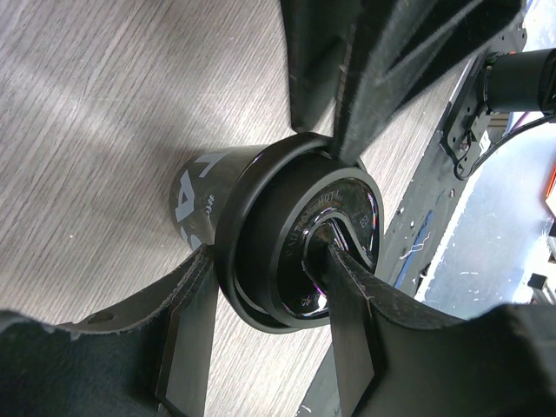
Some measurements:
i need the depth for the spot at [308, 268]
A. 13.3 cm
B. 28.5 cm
A
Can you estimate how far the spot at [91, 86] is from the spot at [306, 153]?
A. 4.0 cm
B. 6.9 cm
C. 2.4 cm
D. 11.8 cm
D
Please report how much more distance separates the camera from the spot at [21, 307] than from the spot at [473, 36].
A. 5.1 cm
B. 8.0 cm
A
